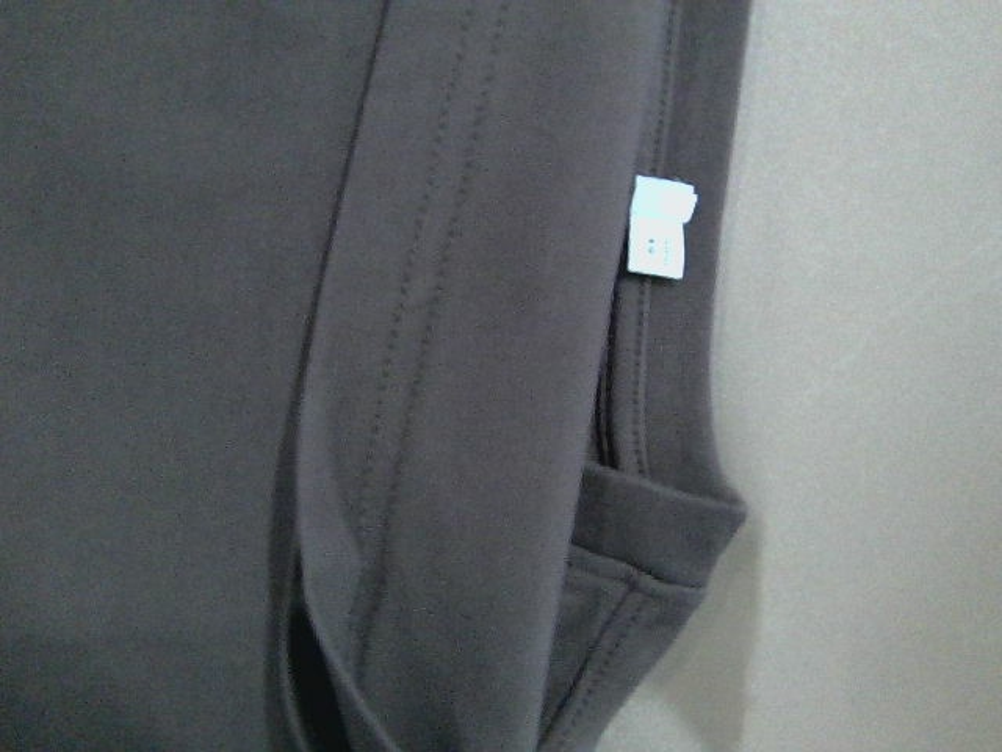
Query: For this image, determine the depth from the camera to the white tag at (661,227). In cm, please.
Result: Approximately 14.1 centimeters
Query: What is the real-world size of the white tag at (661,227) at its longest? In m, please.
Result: Approximately 0.019 meters
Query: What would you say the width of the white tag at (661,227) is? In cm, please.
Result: Approximately 1.1 centimeters
